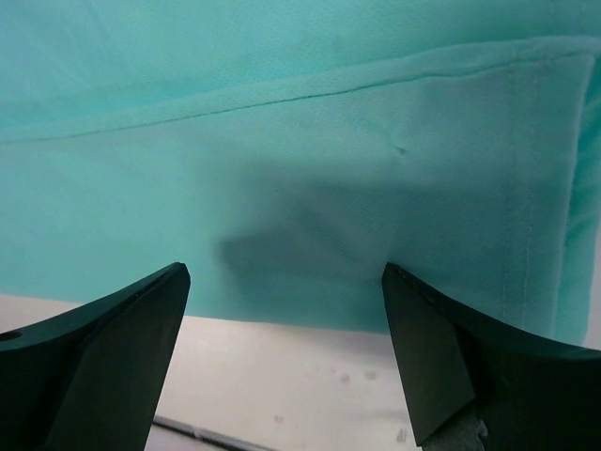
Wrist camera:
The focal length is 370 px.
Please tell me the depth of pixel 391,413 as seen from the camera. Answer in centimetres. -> 19.8 cm.
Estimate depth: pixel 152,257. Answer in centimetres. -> 19.2 cm.
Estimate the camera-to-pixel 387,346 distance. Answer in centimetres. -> 17.2 cm.
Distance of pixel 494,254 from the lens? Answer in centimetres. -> 13.1 cm.
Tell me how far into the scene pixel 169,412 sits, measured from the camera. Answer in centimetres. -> 28.6 cm.
